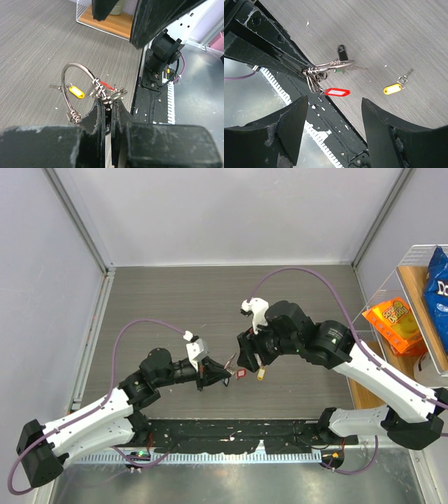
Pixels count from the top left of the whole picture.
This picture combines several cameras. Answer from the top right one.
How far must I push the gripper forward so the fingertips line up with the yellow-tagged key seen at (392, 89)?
That'd be 6.0 inches.
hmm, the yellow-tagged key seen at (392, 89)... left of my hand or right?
For the yellow-tagged key seen at (392, 89), it's right.
